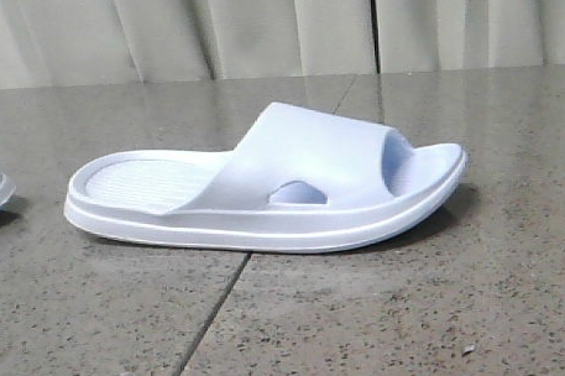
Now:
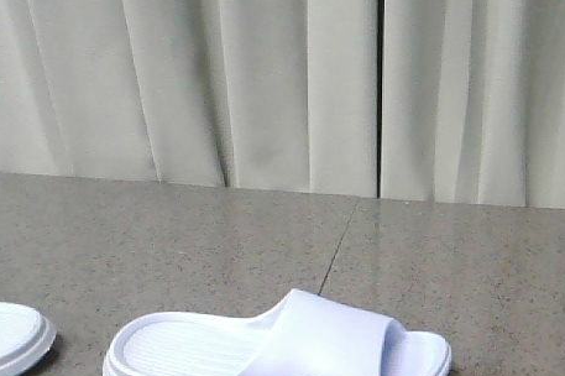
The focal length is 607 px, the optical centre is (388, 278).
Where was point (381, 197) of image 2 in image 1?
[381, 72]
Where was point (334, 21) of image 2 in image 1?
out of view
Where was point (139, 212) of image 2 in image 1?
[118, 104]
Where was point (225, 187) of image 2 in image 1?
[211, 80]
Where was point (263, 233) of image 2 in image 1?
[253, 108]
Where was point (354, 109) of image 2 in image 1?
out of view
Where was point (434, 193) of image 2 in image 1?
[440, 62]
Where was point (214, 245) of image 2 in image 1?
[198, 120]
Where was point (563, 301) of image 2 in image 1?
out of view
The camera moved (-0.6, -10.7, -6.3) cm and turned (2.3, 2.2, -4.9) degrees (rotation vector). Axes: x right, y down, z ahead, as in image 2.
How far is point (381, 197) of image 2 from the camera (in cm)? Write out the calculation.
In image 1: (381, 72)
Lens distortion: small
Corrected for the turn = (381, 72) rotated by (-2.3, -2.2, 4.9) degrees = (374, 98)
Disparity in y = 98 - 197 = -99 px
Pixels from centre = 98 - 278 = -180 px
Depth = (focal length * move down - pixels from centre * move ahead) / disparity = (607 * (-10.7) - (-180) * (-6.3)) / (-99) = (-6494.9 - 1134) / (-99) = -7628.9 / (-99) = 77.1 cm
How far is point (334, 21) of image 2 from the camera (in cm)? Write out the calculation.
In image 1: out of view, so can't triangulate
Estimated depth ~ 67.6 cm
